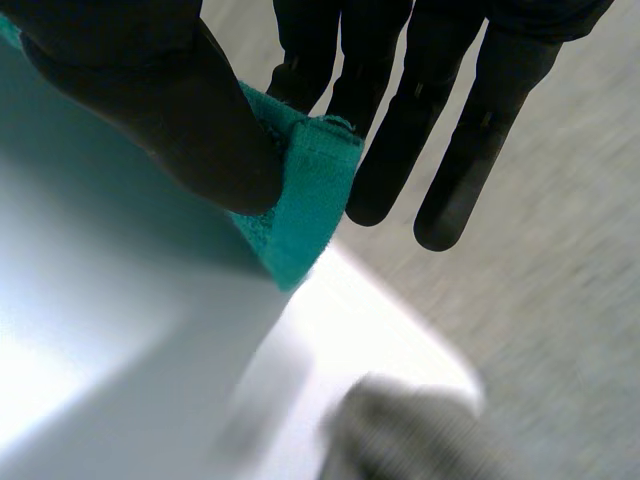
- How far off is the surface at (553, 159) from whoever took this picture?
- Its depth is about 49.7 centimeters.
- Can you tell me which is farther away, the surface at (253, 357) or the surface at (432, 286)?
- Looks like the surface at (432, 286).
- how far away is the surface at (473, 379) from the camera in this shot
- Roughly 57.1 centimeters from the viewpoint.
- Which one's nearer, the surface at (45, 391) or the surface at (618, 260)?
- The surface at (45, 391) is in front.
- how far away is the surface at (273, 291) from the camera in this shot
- 40.0 centimeters or so.
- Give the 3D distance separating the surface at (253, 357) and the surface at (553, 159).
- It's about 44.2 centimeters.
